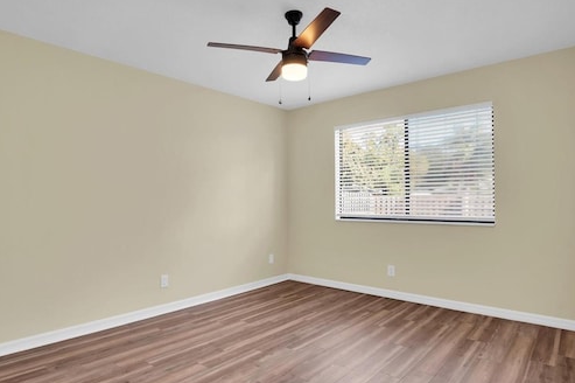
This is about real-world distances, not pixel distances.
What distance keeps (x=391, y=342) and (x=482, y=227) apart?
1.67 m

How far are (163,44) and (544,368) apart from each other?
3.99 m

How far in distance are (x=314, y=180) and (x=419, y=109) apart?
1754 mm

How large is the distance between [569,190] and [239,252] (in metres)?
3.66

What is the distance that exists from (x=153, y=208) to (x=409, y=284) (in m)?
3.13

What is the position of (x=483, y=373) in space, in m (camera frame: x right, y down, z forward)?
(1.39, 1.29, 2.53)

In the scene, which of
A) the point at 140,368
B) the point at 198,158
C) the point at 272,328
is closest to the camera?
the point at 140,368

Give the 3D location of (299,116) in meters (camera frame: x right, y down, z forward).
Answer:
(0.18, -1.16, 5.47)

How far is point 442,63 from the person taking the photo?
3731mm

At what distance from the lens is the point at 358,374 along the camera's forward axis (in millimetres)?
2523

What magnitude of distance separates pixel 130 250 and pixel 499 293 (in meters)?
3.84

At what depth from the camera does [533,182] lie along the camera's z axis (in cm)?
354

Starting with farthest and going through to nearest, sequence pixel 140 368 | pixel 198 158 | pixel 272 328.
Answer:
pixel 198 158 > pixel 272 328 > pixel 140 368

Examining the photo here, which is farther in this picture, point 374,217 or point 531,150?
point 374,217

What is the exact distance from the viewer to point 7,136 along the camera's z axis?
9.37 ft

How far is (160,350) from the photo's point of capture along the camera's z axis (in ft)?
9.50

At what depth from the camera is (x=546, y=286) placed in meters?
3.45

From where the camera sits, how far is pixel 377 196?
471 centimetres

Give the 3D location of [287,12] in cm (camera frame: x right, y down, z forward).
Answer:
(0, -132, 263)

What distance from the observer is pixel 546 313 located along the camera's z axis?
344 centimetres

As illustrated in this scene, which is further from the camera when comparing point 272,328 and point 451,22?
point 272,328

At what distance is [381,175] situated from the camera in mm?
4660

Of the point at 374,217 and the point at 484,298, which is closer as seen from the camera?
the point at 484,298
